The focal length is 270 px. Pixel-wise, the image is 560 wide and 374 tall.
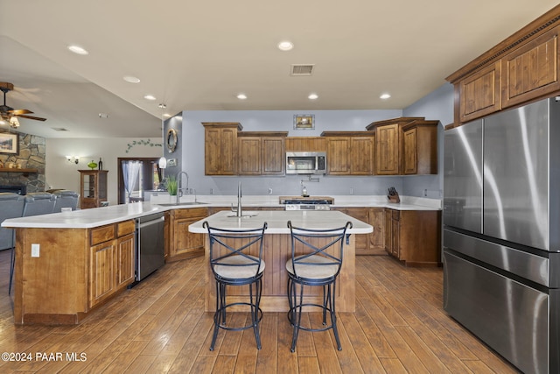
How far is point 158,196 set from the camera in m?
4.94

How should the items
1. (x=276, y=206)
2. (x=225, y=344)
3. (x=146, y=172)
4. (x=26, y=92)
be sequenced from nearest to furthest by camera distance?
1. (x=225, y=344)
2. (x=276, y=206)
3. (x=26, y=92)
4. (x=146, y=172)

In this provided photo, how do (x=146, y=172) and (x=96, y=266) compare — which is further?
(x=146, y=172)

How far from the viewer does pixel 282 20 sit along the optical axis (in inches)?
94.8

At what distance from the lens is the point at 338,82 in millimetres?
3885

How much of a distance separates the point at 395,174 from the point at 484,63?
2.70 meters

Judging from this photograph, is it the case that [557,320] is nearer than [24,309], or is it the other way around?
[557,320]

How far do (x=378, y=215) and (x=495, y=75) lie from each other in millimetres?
2933

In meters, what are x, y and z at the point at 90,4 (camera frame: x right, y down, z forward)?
(-1.57, -1.51, 2.21)

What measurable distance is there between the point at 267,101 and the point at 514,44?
11.4 feet

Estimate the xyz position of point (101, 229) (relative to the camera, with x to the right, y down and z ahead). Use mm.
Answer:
(-1685, 398, 2521)

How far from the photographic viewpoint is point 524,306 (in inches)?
66.6

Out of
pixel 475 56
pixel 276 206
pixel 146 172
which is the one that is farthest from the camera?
pixel 146 172

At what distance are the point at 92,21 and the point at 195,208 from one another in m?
2.78

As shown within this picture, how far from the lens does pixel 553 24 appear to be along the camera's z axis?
5.42ft

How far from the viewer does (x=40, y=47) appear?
9.48 feet

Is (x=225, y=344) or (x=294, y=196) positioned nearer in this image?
(x=225, y=344)

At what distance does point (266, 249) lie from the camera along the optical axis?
2.58 metres

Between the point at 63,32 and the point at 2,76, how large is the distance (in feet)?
12.0

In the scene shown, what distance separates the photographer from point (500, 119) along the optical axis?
1885mm

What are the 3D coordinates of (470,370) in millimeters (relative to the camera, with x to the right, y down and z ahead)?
(1268, 1219, 1775)

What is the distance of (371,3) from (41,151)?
10.9 m

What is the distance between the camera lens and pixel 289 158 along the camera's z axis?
5062 mm
